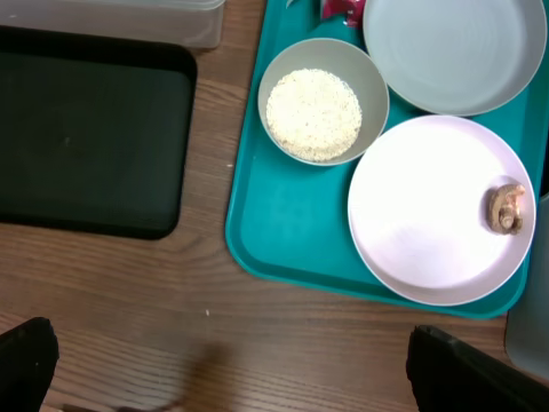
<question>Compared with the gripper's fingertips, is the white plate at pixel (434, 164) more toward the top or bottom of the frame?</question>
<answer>top</answer>
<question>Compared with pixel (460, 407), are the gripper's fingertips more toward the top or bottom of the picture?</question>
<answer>top</answer>
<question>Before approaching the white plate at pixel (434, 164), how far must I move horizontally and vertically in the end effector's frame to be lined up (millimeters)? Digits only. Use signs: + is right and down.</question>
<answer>206, 56</answer>
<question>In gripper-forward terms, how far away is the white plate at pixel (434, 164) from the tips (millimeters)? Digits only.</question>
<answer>290</answer>
